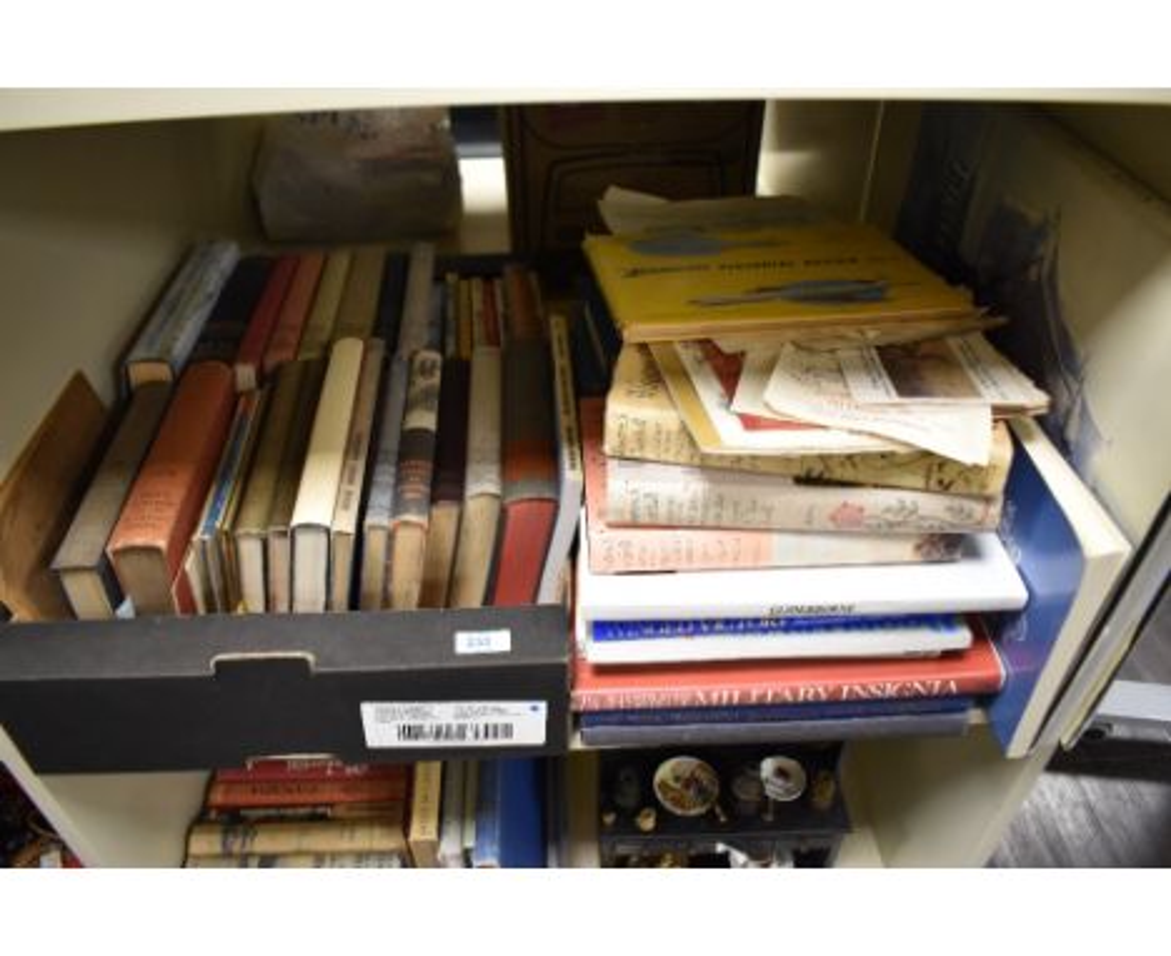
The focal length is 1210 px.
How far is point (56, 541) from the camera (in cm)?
79.3
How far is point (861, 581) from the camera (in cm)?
80.8
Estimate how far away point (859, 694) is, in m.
0.846
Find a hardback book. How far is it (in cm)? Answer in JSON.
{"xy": [811, 586], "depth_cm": 80.4}
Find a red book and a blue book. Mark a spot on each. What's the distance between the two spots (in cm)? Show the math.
Red book: at (786, 679), depth ≈ 84.6 cm
Blue book: at (776, 711), depth ≈ 87.5 cm
Difference in the image plane ≈ 2.8 cm
Depth difference = 87.5 - 84.6 = 2.9 cm
Total distance = √(difference in the image plane² + depth difference²) = √(2.8² + 2.9²) = 4.0 cm
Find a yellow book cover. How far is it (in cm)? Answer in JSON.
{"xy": [766, 284], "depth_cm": 84.3}
